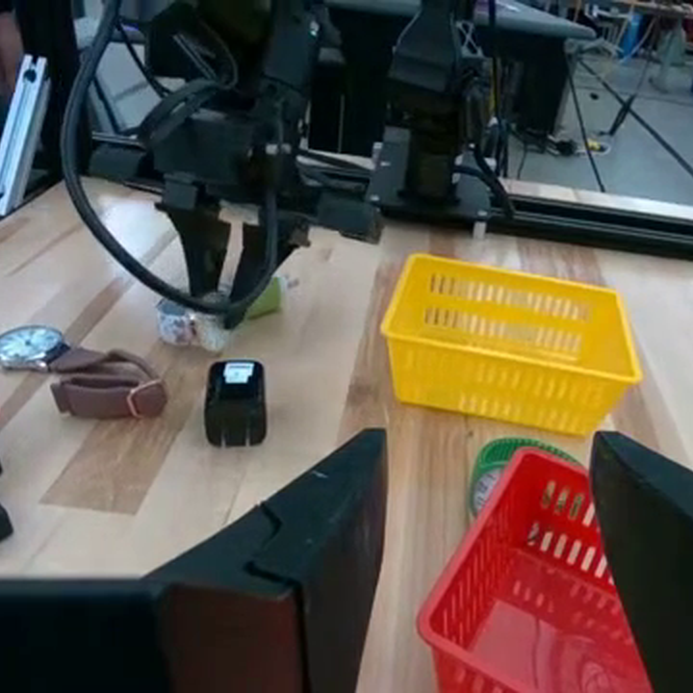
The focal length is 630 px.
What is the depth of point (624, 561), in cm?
9.1
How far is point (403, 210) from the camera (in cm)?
63.0
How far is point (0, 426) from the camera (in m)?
0.336
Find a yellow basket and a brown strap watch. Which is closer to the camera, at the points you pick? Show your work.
Yellow basket: pixel (518, 314), depth ≈ 45.1 cm
Brown strap watch: pixel (112, 387), depth ≈ 34.5 cm
Comparison: 34.5 < 45.1
Closer: brown strap watch
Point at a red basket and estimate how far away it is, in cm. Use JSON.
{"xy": [522, 624], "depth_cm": 27.7}
